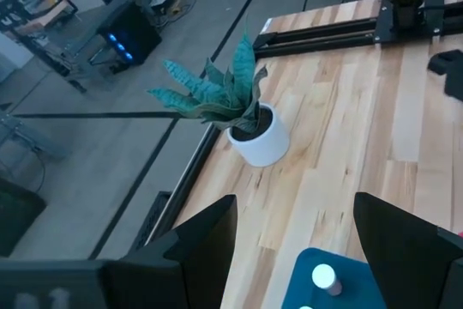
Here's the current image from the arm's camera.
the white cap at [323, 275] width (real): 2.6 cm
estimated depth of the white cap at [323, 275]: 31.7 cm
